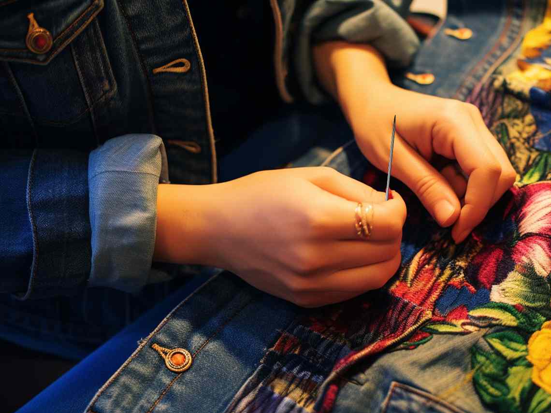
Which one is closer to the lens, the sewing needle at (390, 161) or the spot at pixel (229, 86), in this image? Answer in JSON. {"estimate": "sewing needle at (390, 161)"}
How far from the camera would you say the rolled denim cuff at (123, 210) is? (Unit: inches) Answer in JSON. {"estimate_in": 13.6}
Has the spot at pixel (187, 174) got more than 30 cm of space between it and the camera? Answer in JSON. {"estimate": true}
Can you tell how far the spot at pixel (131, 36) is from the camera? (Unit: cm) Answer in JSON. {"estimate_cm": 36.9}
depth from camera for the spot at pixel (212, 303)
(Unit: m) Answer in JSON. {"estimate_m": 0.357}
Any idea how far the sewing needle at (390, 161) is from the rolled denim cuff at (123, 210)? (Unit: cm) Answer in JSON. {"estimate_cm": 15.0}
